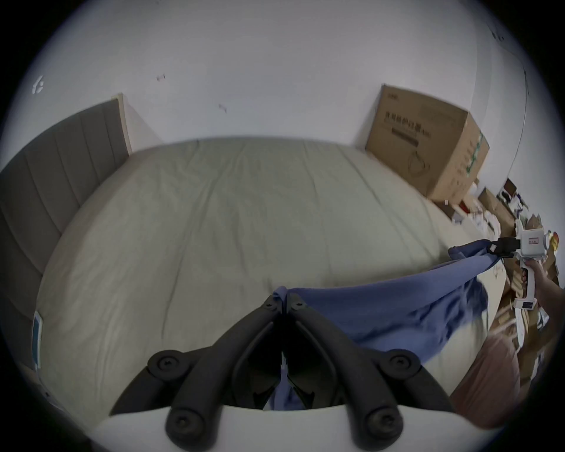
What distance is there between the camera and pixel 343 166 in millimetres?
638

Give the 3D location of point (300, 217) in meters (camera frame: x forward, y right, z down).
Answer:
(0.374, 0.039, -0.021)

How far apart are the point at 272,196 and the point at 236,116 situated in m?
0.635

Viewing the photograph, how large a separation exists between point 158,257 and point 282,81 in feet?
3.008

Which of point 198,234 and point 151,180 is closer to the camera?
point 198,234

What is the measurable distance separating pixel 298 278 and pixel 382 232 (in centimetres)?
25.9

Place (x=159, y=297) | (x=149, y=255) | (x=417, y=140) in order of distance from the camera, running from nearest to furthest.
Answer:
(x=159, y=297) → (x=149, y=255) → (x=417, y=140)

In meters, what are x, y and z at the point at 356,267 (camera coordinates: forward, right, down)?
(0.292, 0.140, 0.077)

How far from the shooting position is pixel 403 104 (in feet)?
1.932

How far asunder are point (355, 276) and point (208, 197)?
376 mm

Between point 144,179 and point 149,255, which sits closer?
point 149,255

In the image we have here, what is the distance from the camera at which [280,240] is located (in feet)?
1.045

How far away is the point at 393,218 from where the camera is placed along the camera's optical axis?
0.424m

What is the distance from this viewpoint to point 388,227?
15.44 inches

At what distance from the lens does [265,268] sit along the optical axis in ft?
0.889

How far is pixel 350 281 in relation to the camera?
0.269 m

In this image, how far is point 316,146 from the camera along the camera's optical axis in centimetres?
80.2

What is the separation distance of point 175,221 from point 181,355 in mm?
342

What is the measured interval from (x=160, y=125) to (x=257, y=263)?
0.952 metres

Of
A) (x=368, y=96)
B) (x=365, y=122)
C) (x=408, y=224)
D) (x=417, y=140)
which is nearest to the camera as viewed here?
(x=408, y=224)

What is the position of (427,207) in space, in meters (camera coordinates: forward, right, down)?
(0.538, 0.621, -0.085)

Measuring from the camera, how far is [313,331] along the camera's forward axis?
6.5 centimetres

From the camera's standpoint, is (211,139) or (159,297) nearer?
(159,297)
